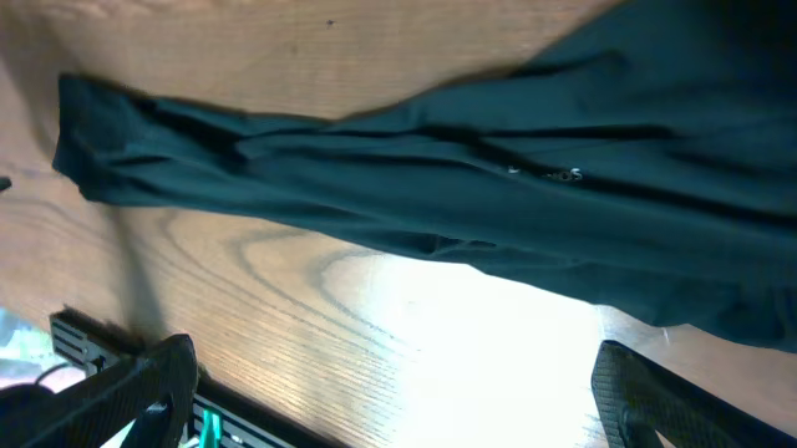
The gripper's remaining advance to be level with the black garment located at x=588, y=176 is 143 millimeters.
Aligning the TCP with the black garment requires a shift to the right.
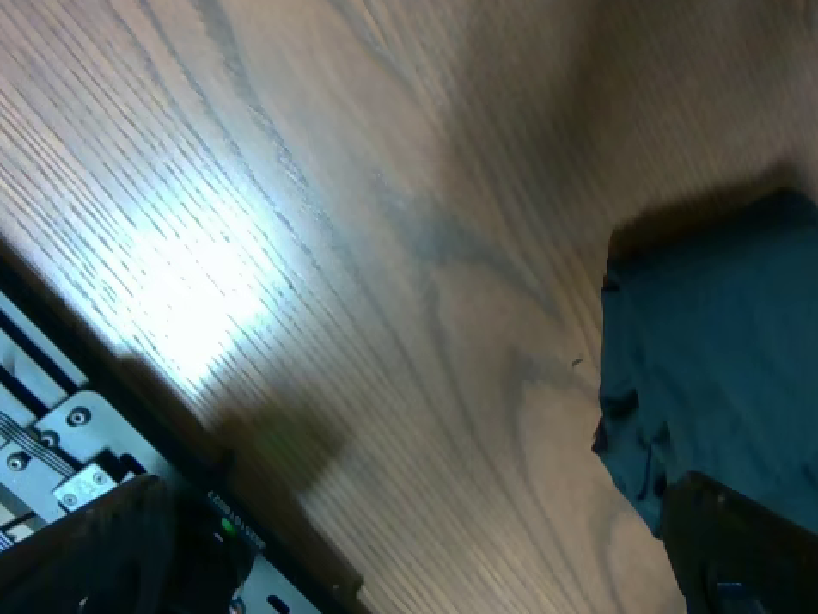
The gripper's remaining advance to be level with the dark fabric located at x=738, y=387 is 163 millimeters.
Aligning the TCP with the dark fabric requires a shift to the right.
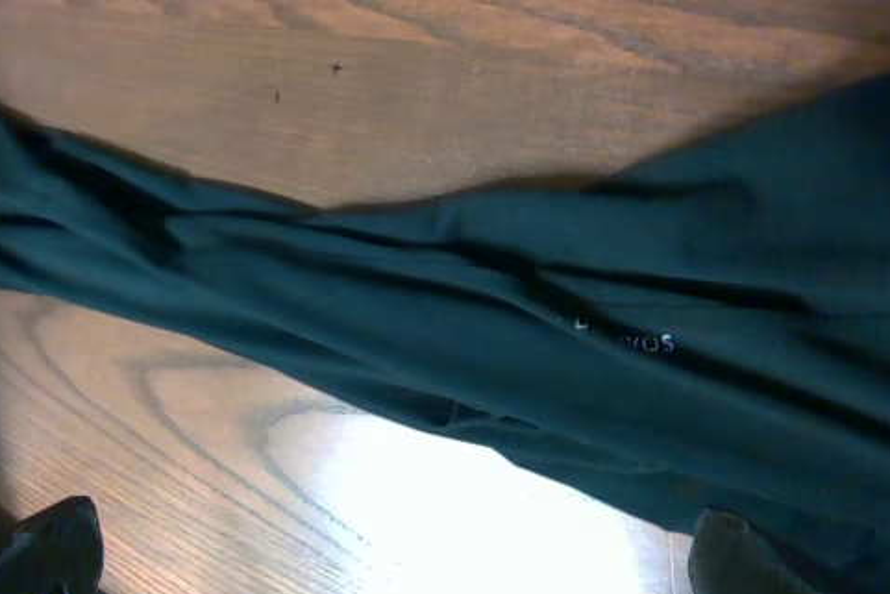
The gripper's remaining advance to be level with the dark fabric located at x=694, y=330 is 139 millimeters.
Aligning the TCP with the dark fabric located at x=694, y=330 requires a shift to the right.
